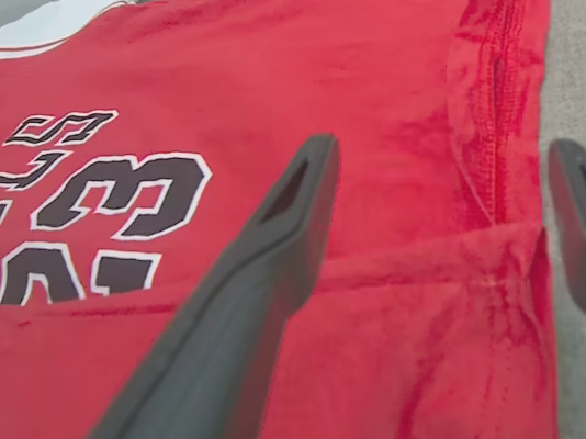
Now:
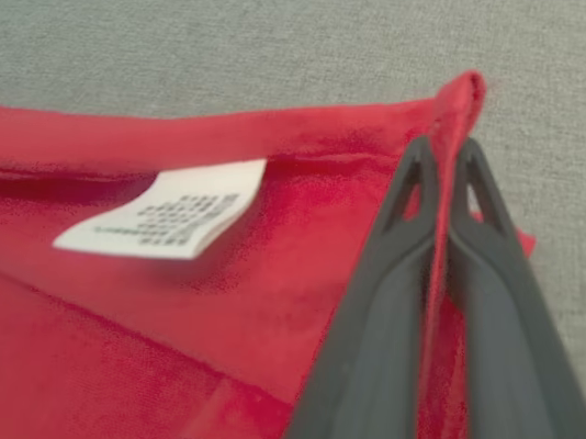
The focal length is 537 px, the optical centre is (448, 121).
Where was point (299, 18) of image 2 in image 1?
out of view
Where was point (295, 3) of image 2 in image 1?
out of view
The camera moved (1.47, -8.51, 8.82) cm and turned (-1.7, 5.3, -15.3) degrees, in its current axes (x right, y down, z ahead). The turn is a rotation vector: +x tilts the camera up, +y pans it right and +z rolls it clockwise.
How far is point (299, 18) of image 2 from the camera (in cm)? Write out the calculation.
In image 1: out of view, so can't triangulate
Depth by eye: about 23.3 cm
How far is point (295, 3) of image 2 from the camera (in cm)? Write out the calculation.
In image 1: out of view, so can't triangulate
Depth by eye: about 24.2 cm
